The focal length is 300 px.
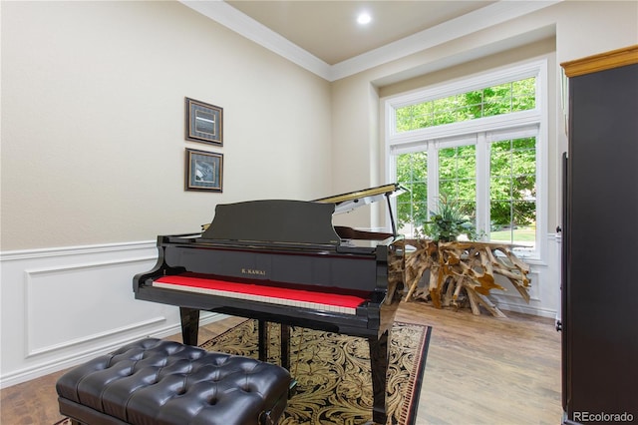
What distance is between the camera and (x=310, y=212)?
172cm

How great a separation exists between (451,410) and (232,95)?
330 centimetres

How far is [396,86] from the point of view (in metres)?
4.30

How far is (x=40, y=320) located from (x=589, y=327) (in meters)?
3.15

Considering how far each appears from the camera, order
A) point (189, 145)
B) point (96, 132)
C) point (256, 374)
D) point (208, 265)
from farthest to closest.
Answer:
point (189, 145)
point (96, 132)
point (208, 265)
point (256, 374)

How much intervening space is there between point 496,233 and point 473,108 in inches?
62.7

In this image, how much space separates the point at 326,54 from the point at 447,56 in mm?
1555

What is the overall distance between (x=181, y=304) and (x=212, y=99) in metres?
2.15

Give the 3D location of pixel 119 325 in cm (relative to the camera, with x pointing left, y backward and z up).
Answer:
(162, -242, -92)

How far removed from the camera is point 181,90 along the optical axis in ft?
9.18

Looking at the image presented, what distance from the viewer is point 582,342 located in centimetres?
128

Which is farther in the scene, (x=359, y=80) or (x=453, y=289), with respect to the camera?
(x=359, y=80)

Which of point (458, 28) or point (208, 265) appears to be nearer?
point (208, 265)

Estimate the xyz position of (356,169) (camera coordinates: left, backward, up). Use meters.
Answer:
(-0.54, -4.34, 0.63)

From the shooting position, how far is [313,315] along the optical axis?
1418 mm

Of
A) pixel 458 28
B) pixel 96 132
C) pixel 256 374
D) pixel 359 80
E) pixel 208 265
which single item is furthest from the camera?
pixel 359 80

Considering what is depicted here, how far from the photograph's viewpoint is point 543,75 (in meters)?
3.22

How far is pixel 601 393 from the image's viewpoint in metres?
1.25

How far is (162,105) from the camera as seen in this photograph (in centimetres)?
267

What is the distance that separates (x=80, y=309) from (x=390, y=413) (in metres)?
2.27

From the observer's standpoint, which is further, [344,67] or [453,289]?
[344,67]

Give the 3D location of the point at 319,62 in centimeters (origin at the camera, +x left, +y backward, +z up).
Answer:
(-1, -427, 215)

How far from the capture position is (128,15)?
8.03 feet
